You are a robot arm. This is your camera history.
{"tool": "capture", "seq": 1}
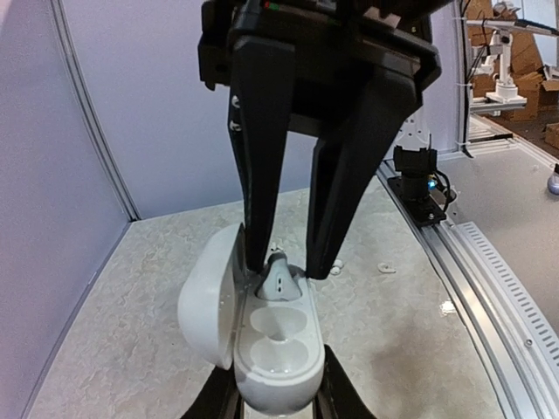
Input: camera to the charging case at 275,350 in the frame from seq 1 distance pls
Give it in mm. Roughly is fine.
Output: 71 mm
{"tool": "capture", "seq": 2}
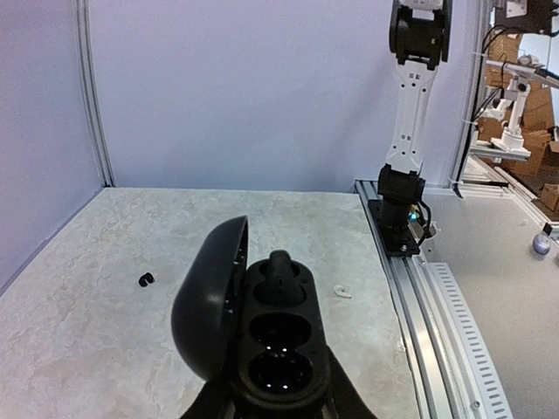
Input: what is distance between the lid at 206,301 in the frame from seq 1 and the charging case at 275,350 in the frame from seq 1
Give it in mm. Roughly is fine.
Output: 22 mm
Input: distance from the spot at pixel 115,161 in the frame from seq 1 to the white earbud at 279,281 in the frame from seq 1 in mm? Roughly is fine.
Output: 864 mm
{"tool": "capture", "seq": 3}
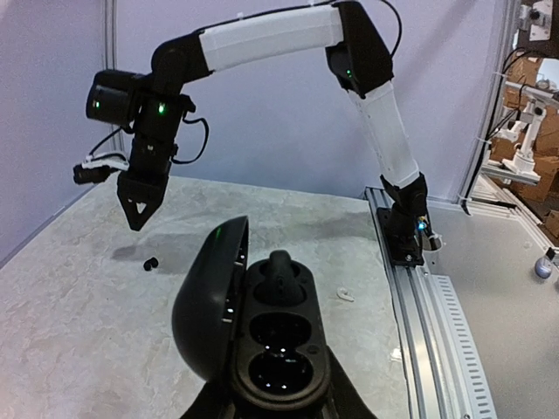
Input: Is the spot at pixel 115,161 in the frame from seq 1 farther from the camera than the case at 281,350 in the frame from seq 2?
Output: yes
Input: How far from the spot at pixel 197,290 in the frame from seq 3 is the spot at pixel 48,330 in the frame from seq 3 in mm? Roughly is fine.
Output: 430 mm
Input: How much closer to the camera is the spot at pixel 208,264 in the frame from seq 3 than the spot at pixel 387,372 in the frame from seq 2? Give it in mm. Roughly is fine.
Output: 242 mm
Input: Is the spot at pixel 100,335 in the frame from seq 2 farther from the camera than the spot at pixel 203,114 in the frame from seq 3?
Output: no
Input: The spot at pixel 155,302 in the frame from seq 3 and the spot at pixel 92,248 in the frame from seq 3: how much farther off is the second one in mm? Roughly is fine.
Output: 81 mm
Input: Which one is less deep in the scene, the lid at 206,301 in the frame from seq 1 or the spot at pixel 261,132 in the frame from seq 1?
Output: the lid at 206,301 in the frame from seq 1
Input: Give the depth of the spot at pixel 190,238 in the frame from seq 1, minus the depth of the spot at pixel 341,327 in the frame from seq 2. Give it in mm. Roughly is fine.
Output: 289 mm
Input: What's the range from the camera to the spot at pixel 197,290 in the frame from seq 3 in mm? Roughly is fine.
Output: 65 mm
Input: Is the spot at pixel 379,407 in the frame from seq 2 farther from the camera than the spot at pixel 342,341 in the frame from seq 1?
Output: no
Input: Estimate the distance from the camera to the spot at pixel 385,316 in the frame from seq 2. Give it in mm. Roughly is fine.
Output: 395 mm
